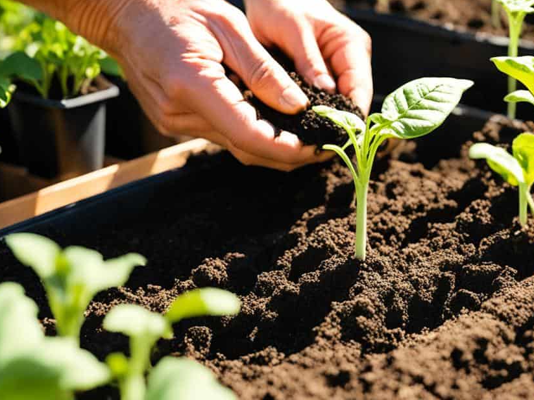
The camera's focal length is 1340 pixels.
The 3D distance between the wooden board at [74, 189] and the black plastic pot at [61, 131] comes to 0.056 metres.
